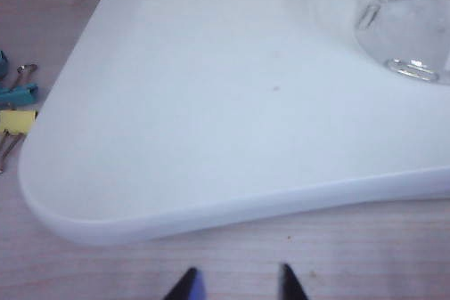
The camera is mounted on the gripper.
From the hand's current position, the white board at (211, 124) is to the left.
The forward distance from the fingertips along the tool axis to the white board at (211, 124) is 0.11 metres.
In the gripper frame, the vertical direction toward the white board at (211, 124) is down.
